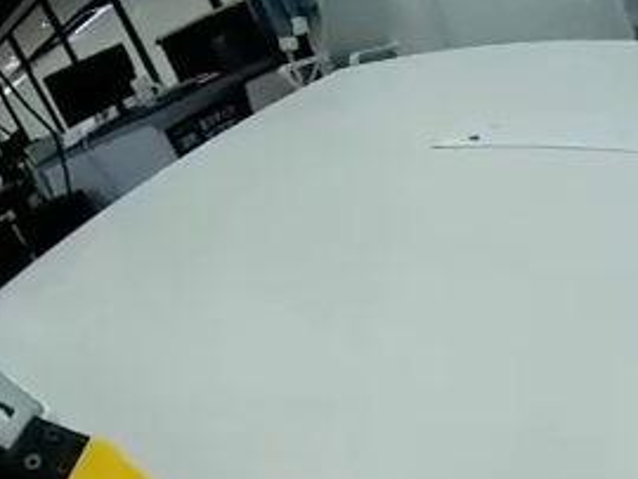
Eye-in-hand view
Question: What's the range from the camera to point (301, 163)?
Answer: Somewhere near 0.509 meters.

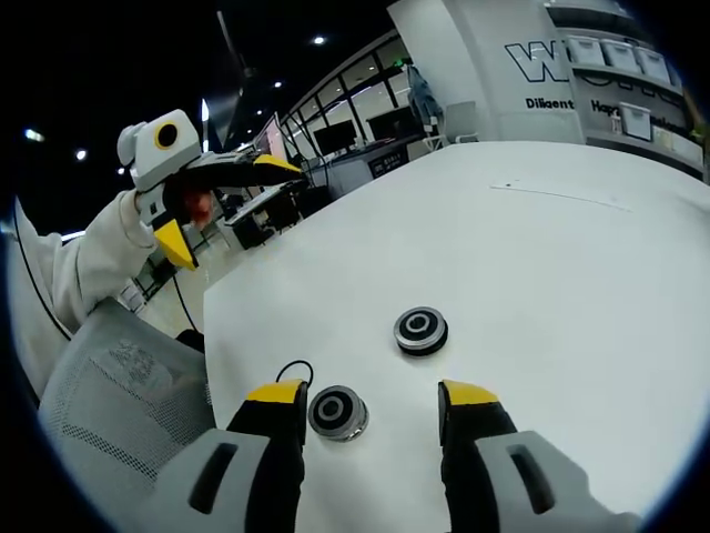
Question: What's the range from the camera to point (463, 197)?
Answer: Somewhere near 0.396 meters.

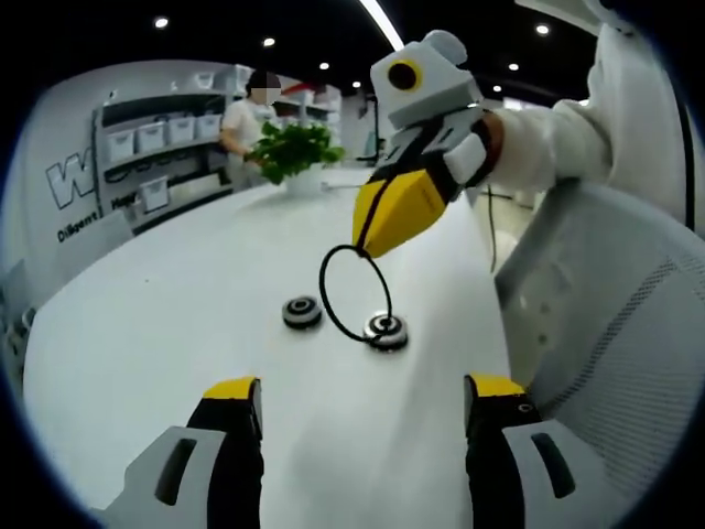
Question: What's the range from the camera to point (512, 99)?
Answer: Somewhere near 3.230 meters.

